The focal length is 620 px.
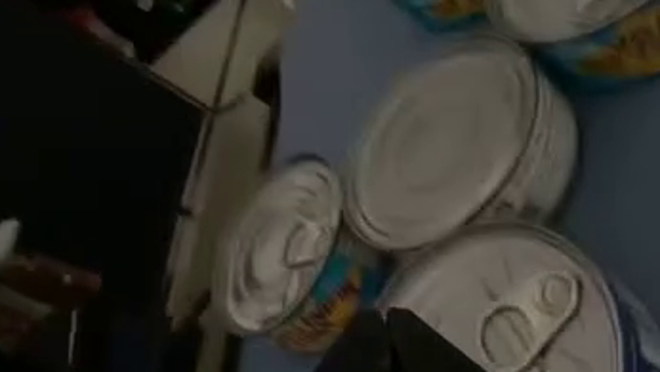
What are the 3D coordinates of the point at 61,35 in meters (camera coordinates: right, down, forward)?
(-1.020, -0.570, 2.354)

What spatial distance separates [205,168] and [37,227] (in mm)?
713

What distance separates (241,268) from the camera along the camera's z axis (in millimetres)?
280

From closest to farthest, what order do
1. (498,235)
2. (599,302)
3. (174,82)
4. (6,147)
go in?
(599,302) < (498,235) < (6,147) < (174,82)

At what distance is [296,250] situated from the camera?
0.26 meters

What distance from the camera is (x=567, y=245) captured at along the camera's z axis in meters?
0.17

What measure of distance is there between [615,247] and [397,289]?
68 mm

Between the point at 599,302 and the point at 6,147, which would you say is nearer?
the point at 599,302

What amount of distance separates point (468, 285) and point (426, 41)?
15.5cm

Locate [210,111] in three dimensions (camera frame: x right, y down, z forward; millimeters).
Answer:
(-529, -326, 2752)

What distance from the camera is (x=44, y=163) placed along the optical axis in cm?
222.1

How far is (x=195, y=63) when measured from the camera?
2.93m

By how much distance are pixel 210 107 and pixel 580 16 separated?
2.67 metres

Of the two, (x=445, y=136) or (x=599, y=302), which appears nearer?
(x=599, y=302)

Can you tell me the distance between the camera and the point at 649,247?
0.18m

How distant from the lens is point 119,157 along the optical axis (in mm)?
2391

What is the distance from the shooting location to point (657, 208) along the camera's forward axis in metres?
0.18

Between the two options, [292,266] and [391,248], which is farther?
[292,266]

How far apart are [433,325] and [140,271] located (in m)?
2.30

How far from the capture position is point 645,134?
19.7 cm

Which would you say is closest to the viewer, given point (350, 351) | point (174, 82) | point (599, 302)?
point (350, 351)

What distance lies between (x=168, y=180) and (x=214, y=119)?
0.40 m

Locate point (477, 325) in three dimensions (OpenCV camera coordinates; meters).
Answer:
(0.042, 0.040, 0.174)
